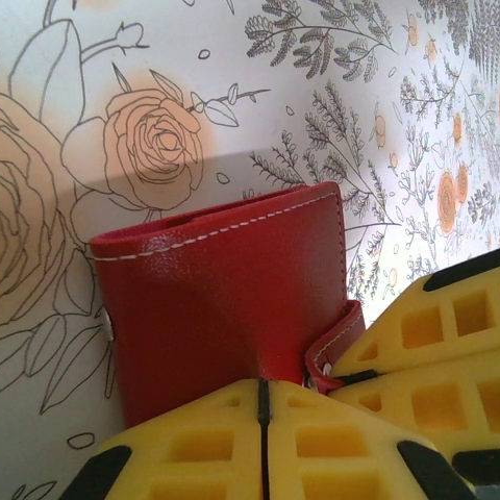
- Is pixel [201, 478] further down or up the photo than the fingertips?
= down
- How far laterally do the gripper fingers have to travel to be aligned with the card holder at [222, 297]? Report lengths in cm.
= 0.9 to the left
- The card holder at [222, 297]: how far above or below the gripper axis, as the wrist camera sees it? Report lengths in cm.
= 2.7 up
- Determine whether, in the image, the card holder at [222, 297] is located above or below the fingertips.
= above
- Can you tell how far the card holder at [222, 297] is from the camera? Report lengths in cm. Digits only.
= 8.3
